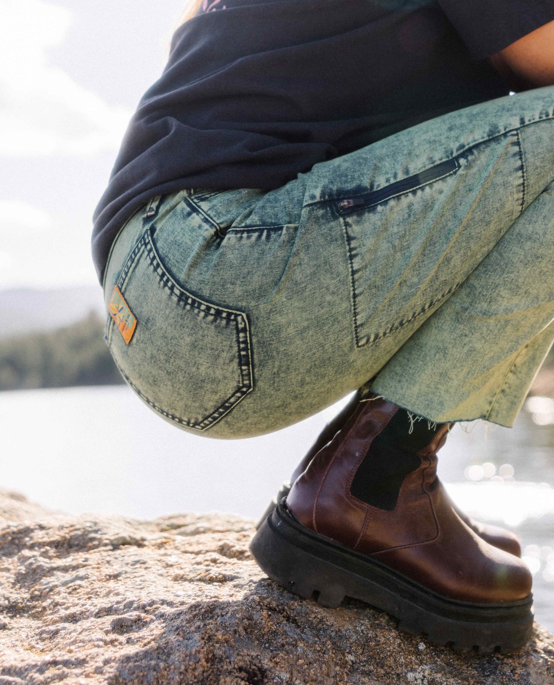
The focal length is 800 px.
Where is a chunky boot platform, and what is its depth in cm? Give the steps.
Pixel: (394, 547)
Endpoints: (291, 487), (530, 629)
Apparent size = √((530 - 291)² + (629 - 487)²) = 278 px
True size ≈ 27.0 cm
Depth = focal length × true size / apparent size = 800 × 27.0 / 278 = 77.7 cm
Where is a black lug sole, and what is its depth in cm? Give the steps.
Pixel: (383, 588)
Endpoints: (252, 541), (525, 642)
Apparent size = √((525 - 252)² + (642 - 541)²) = 291 px
True size ≈ 28.2 cm
Depth = focal length × true size / apparent size = 800 × 28.2 / 291 = 77.5 cm
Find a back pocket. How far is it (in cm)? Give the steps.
Pixel: (180, 345)
Endpoints: (128, 259), (221, 416)
Apparent size = √((221 - 128)² + (416 - 259)²) = 182 px
True size ≈ 17.2 cm
Depth = focal length × true size / apparent size = 800 × 17.2 / 182 = 75.6 cm
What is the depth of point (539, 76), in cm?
78.6
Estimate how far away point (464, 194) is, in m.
0.727
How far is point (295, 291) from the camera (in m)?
0.716
